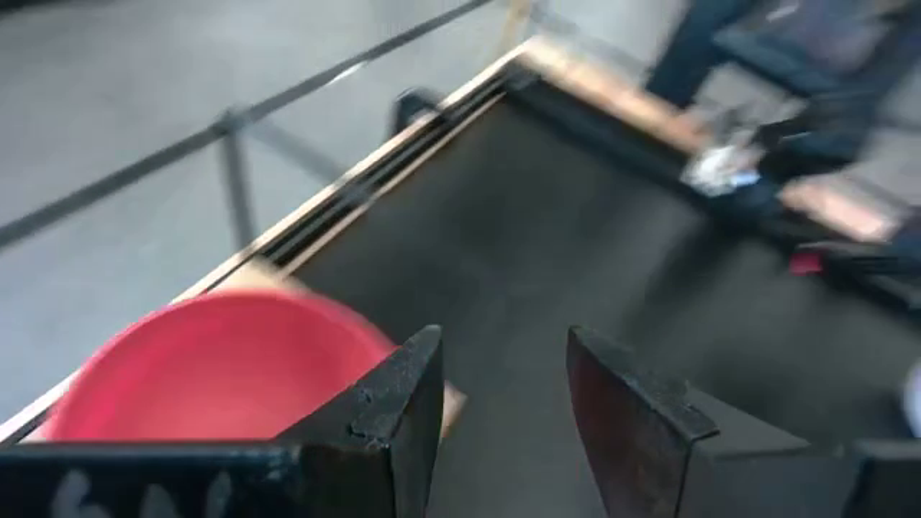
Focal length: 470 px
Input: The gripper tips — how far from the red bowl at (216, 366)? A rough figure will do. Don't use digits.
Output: Twenty-two centimetres
